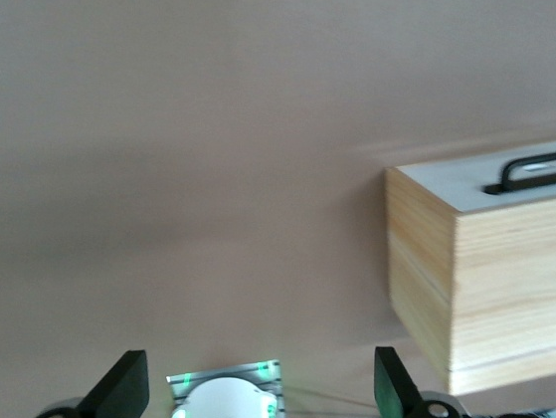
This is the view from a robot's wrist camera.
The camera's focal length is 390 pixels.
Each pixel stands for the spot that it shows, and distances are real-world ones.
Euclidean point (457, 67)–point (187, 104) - 38 centimetres
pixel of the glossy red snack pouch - No glossy red snack pouch in view
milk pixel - Milk not visible
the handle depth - 49 centimetres
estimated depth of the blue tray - No blue tray in view
